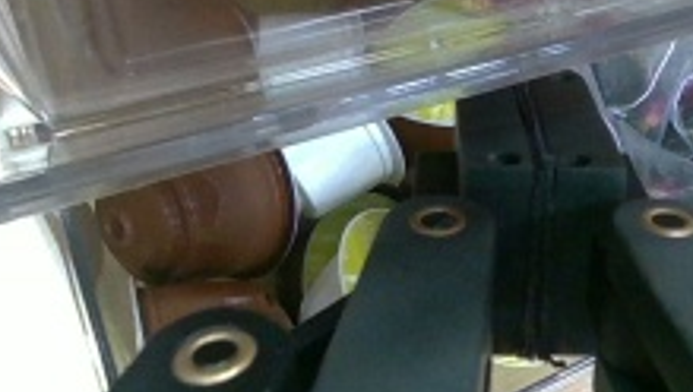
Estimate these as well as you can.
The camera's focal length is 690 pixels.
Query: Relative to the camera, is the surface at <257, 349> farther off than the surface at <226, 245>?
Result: no
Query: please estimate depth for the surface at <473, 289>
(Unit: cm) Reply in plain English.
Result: The depth is 6.7 cm.
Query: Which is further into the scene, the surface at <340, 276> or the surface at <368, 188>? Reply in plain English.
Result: The surface at <368, 188>.
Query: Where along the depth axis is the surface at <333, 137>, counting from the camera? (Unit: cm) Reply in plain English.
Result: 18.8 cm, roughly.
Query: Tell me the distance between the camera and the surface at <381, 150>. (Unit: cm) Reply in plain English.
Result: 19.0 cm from the camera.
